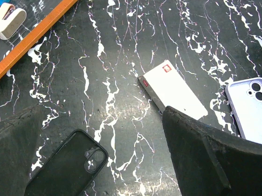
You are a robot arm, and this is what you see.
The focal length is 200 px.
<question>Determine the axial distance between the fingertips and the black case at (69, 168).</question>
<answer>approximately 2.5 centimetres</answer>
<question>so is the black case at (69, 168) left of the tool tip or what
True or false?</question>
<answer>true</answer>
